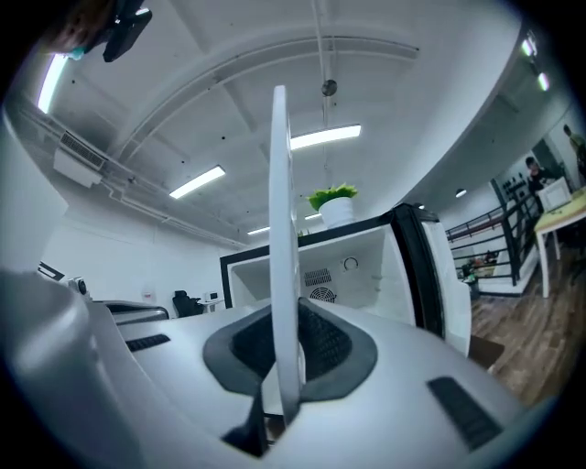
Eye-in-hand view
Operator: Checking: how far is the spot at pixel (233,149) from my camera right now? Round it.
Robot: Roughly 243 cm from the viewpoint.
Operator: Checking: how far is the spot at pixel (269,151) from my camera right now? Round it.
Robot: Roughly 271 cm from the viewpoint.
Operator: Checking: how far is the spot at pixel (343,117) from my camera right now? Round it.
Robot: Roughly 214 cm from the viewpoint.
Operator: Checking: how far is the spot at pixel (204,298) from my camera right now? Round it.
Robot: Roughly 321 cm from the viewpoint.
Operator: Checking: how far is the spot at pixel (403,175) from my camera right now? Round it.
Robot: Roughly 251 cm from the viewpoint.
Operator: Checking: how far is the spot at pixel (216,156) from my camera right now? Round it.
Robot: Roughly 244 cm from the viewpoint.
